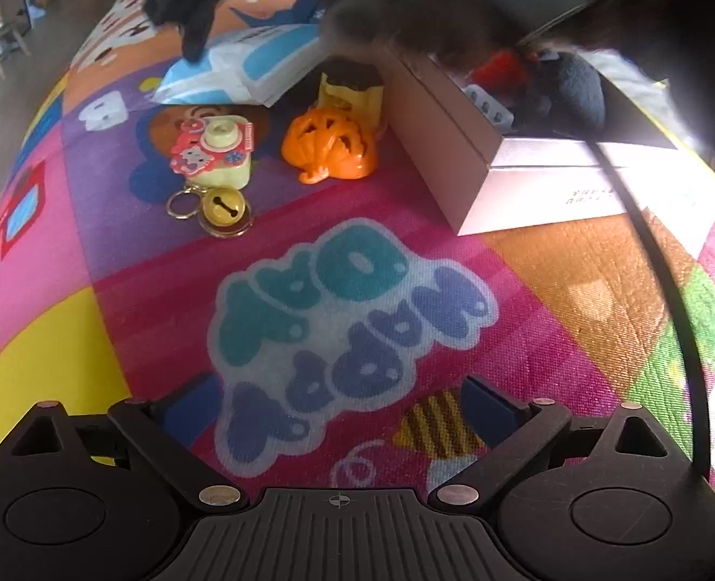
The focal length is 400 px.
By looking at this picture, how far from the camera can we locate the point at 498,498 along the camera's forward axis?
0.063 m

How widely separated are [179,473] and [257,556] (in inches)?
1.10

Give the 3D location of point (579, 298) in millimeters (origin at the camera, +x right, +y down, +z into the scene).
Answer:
(130, 5, 211)

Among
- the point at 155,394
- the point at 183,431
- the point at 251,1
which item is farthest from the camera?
the point at 251,1

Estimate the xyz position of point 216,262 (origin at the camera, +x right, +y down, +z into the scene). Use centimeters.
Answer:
(-6.7, -1.3, 18.3)

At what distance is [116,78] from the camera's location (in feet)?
0.836

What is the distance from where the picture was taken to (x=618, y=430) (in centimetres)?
7.5

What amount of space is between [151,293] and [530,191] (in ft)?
0.644

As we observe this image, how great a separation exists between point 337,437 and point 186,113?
0.226m

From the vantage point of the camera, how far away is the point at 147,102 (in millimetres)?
240

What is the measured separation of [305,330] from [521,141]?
131 millimetres

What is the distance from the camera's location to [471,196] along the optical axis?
196 millimetres

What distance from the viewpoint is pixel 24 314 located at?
0.498 ft

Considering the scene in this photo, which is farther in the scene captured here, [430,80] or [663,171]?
[663,171]

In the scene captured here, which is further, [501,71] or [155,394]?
[501,71]

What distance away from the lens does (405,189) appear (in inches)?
9.22

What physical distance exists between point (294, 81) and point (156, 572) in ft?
0.814

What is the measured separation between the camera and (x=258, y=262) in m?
0.189

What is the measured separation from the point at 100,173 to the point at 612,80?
0.989m

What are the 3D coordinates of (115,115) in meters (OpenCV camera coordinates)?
(-0.172, -0.124, 0.230)

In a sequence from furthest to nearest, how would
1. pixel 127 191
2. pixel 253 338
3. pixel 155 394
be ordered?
1. pixel 127 191
2. pixel 253 338
3. pixel 155 394

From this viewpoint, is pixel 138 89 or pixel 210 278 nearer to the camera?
pixel 210 278

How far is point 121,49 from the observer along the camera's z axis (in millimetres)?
284
